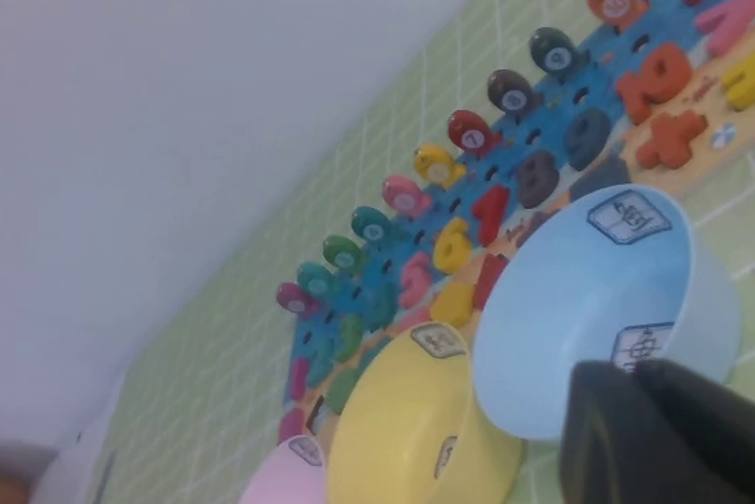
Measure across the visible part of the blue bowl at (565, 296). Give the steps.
Actual size ≈ 11.6 cm
Opposite edges: (472, 352), (720, 264)
Size in pixels = √((720 − 472)² + (352 − 264)²) = 263 px
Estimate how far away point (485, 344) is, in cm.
39.4
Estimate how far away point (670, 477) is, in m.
0.08
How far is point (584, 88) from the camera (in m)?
0.51
